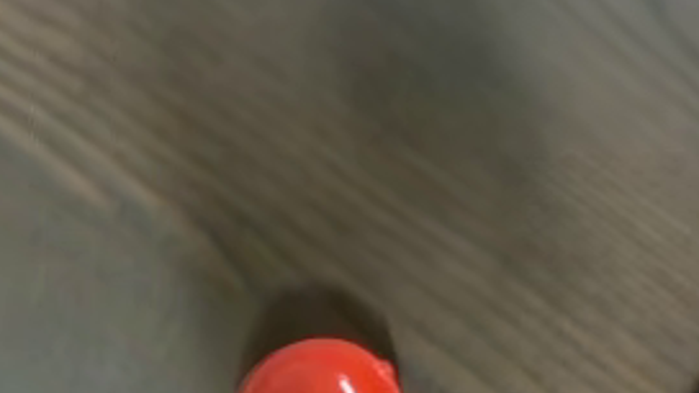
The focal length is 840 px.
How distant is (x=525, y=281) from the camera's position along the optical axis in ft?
1.221

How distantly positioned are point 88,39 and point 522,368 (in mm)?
230

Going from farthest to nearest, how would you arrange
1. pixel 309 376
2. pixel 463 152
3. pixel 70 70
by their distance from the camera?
pixel 463 152
pixel 70 70
pixel 309 376

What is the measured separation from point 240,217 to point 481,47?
14.3 centimetres

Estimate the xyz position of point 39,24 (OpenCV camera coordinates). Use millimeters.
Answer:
(-125, -69, 348)

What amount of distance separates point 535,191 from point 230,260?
0.145 m

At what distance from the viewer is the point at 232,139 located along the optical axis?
35.5 cm

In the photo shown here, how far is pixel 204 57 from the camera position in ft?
1.189

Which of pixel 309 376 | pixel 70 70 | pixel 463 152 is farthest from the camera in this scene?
pixel 463 152

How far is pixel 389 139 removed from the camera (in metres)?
0.374

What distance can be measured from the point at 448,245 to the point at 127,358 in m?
0.144

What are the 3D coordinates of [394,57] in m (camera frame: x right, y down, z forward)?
(0.021, -0.062, 0.387)

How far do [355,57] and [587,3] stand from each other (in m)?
0.128

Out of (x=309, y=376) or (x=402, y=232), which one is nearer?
(x=309, y=376)

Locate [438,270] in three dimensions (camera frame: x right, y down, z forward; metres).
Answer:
(0.039, 0.033, 0.362)

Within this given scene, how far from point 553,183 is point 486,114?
0.045 meters

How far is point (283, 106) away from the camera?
36.6cm

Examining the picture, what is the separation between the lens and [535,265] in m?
0.375

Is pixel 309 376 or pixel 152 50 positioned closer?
pixel 309 376

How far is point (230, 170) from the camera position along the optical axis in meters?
0.351

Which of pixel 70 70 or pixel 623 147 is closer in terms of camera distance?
pixel 70 70

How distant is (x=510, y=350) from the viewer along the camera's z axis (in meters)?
0.361

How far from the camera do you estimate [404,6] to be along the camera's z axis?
39.6 cm
